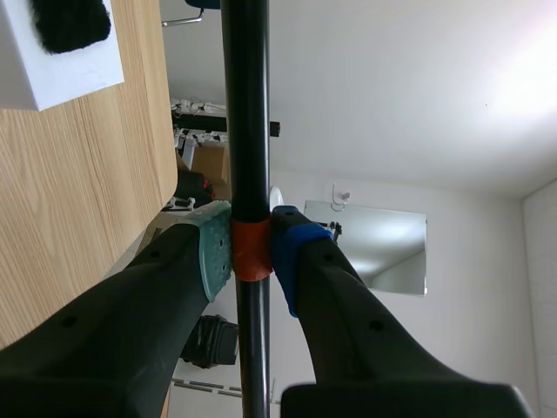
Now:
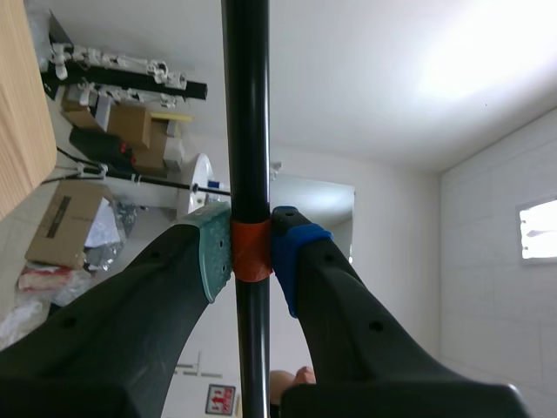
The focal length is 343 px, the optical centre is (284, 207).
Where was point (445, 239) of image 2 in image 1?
[532, 269]
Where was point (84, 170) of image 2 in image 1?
[176, 203]
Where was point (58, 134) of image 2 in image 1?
hidden
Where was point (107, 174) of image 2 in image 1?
[194, 206]
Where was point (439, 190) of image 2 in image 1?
[521, 217]
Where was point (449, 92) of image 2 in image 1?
[524, 113]
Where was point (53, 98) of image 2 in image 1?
hidden
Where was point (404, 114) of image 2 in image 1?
[475, 139]
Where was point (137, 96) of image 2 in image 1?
[218, 137]
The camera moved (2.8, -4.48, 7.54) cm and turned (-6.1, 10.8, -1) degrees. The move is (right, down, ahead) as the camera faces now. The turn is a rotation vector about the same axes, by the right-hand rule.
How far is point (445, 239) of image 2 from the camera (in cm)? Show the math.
In image 1: (532, 269)
Lens distortion: small
With the camera's turn undone = (532, 269) rotated by (6.1, -10.8, 1) degrees = (441, 231)
Parallax in y = 231 − 239 = -8 px, too small to triangulate
Depth ≈ 244.7 cm
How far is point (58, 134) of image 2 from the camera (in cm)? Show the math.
In image 1: hidden, so can't triangulate
Depth ≈ 180.9 cm
